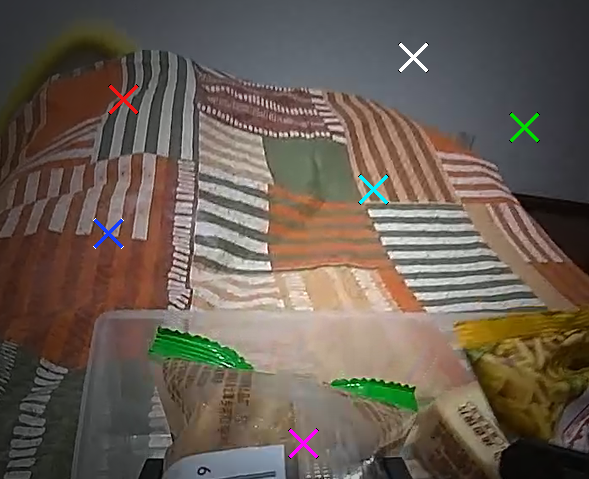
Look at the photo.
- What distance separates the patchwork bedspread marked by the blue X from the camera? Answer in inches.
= 16.4
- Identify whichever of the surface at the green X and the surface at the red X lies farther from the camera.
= surface at the green X
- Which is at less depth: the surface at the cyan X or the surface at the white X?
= surface at the cyan X
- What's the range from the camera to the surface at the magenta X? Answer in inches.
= 4.1
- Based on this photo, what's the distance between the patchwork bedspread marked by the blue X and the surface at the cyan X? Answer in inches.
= 12.2
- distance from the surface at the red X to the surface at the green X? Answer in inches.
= 66.8
